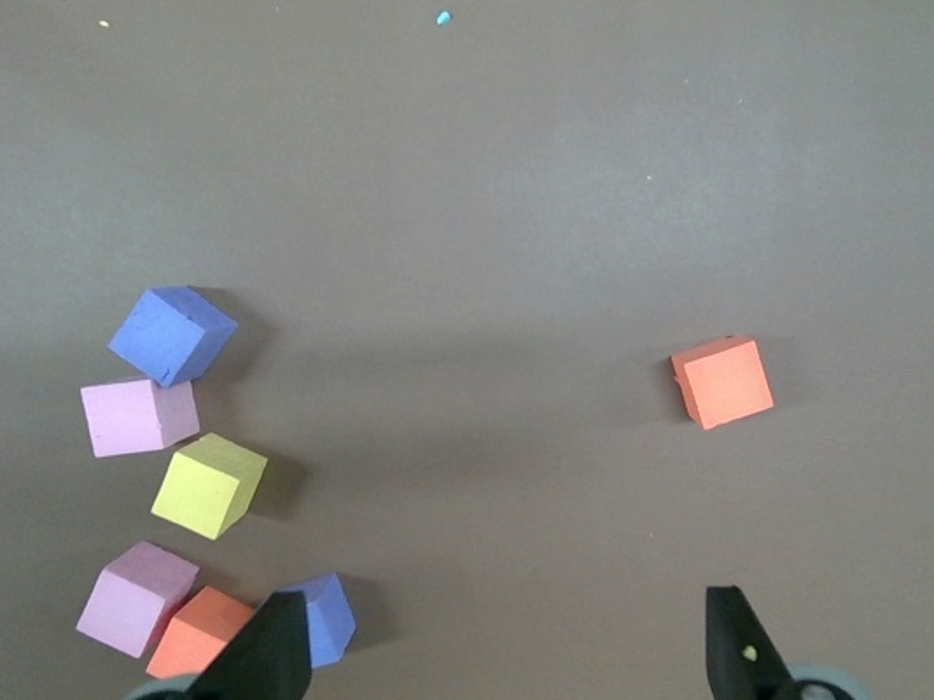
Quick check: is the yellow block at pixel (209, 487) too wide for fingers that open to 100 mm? No.
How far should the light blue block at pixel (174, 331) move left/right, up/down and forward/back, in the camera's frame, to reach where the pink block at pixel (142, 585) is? 47 mm to the left; 220 mm down; 33 mm forward.
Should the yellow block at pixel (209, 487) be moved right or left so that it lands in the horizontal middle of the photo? Right.
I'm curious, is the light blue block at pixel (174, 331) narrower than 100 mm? Yes.
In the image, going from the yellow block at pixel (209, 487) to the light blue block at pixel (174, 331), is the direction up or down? Up.
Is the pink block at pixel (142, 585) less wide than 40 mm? No.
